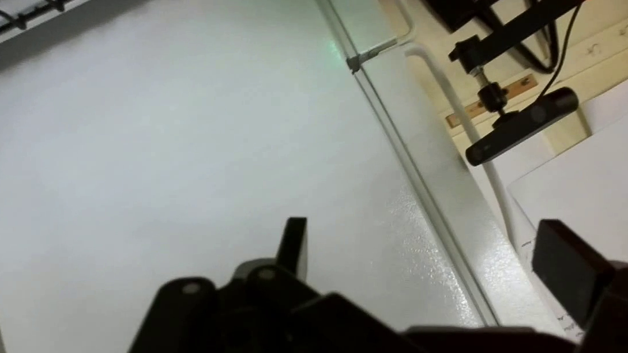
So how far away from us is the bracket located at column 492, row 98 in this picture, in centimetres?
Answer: Close to 47.9cm.
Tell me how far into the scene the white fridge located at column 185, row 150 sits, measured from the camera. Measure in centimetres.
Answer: Somewhere near 66.2cm.
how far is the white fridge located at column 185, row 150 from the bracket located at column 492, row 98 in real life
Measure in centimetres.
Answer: It comes to 44.4cm.
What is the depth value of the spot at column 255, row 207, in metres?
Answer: Its depth is about 0.629m.
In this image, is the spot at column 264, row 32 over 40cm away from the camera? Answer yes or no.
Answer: Yes.
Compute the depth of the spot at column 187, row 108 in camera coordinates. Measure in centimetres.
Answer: Its depth is about 67.6cm.
